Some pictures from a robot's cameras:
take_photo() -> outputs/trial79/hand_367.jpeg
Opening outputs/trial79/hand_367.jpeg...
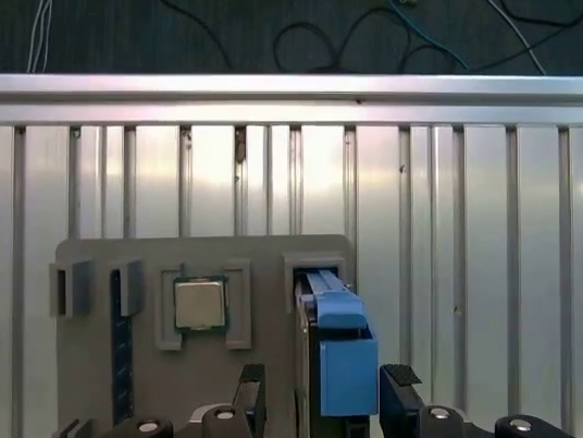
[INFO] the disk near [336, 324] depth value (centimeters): 15.0
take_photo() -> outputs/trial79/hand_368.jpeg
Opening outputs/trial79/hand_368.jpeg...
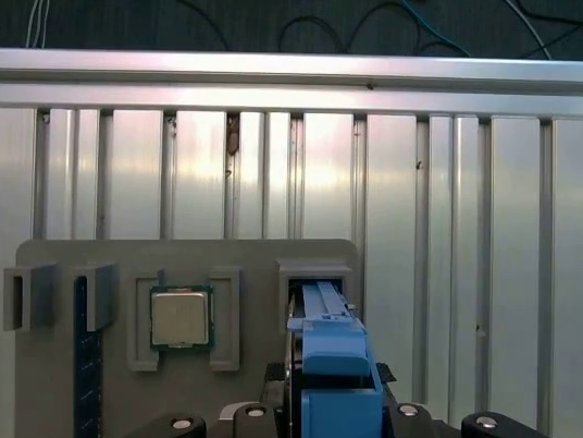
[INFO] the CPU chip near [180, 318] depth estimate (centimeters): 24.8
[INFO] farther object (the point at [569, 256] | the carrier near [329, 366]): point at [569, 256]
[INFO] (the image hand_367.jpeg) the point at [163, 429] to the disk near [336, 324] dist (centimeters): 6.5
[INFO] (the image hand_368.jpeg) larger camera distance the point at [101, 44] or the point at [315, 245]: point at [101, 44]
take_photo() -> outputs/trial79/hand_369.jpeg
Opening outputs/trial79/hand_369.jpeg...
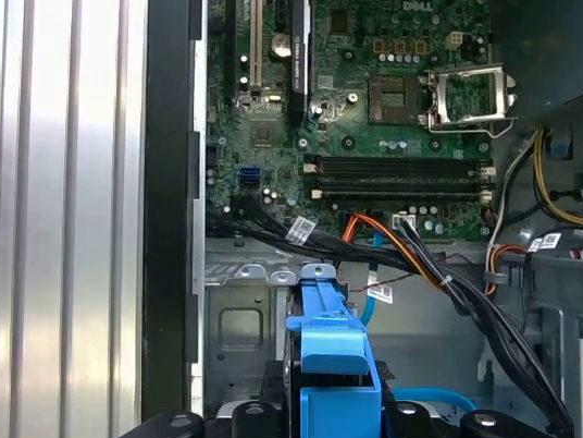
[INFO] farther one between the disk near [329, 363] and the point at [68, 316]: point at [68, 316]
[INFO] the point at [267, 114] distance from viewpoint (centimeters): 35.8
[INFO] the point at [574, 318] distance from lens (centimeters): 26.6
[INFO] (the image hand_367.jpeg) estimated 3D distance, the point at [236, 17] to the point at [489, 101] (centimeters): 101.0
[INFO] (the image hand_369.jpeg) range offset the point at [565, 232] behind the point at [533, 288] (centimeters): 6.7
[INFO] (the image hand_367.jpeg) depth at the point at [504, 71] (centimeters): 116.7
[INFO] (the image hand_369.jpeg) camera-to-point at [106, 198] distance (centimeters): 36.6
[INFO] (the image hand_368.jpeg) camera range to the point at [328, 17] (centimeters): 112.4
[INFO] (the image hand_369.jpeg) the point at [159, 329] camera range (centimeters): 19.4
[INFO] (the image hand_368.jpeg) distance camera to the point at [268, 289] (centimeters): 26.0
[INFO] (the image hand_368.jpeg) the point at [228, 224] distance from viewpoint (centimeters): 27.0
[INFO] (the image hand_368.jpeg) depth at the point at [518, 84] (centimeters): 27.3
